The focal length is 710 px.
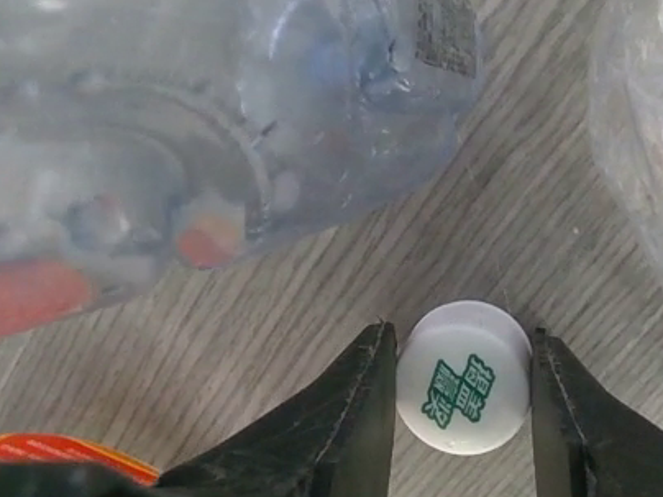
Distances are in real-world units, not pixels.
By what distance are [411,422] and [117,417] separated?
3.28 inches

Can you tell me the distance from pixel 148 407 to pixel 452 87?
0.112m

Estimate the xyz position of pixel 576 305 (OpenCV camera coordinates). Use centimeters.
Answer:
(5.1, 1.2, 14.1)

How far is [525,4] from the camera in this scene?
13.2cm

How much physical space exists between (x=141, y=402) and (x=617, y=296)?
0.117 m

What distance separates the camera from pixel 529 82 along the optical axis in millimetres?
135

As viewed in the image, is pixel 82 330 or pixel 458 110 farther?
pixel 82 330

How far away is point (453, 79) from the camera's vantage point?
122 millimetres

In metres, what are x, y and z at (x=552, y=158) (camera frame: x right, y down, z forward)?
(0.044, -0.018, 0.137)

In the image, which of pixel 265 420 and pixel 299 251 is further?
pixel 299 251

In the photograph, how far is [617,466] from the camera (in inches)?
2.91

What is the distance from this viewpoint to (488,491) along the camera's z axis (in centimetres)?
15.8

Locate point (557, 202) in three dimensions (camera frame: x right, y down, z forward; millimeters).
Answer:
(45, -9, 138)

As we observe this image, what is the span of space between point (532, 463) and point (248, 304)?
0.096 metres

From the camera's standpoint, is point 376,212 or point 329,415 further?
point 376,212

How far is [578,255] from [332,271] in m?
0.054

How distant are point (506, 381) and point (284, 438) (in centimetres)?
5.9

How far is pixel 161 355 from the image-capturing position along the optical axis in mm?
180

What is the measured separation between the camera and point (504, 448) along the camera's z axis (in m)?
0.154

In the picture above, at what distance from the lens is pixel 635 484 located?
0.225 feet

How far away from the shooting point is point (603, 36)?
124 mm

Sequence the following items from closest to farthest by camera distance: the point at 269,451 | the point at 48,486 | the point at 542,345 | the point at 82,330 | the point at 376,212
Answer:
the point at 48,486
the point at 269,451
the point at 542,345
the point at 376,212
the point at 82,330

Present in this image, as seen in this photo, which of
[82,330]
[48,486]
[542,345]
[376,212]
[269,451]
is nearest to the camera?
[48,486]
